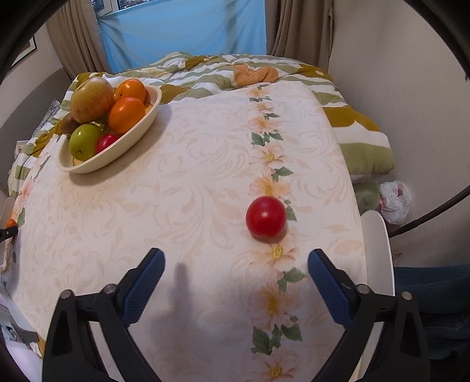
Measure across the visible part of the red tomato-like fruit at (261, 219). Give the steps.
Actual size ~ 3.1 cm
Opposite edges: (245, 219), (286, 219)
Size in pixels = 286 - 245 = 41 px
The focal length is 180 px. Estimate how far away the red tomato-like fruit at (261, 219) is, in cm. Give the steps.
Depth = focal length * actual size / size in pixels = 180 * 3.1 / 41 = 13.6 cm
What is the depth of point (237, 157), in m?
0.19
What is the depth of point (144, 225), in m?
0.15
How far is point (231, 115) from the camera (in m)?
0.23
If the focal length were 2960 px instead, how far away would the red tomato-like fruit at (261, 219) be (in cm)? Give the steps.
Depth = focal length * actual size / size in pixels = 2960 * 3.1 / 41 = 223.8 cm
